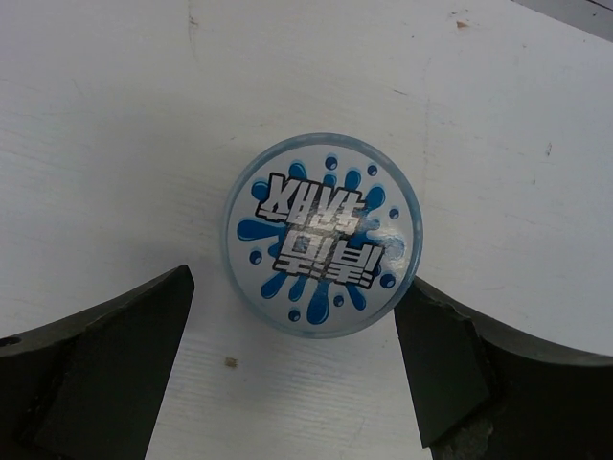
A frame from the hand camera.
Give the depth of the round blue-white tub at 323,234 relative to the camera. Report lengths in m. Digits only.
0.114
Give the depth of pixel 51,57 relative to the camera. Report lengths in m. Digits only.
0.165
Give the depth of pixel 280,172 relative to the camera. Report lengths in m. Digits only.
0.112
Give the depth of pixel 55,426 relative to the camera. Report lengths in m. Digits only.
0.071
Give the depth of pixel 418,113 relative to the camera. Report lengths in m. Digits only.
0.190
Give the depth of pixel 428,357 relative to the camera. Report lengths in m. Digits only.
0.108
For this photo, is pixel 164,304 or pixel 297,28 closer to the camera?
pixel 164,304
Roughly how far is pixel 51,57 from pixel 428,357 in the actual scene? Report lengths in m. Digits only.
0.196
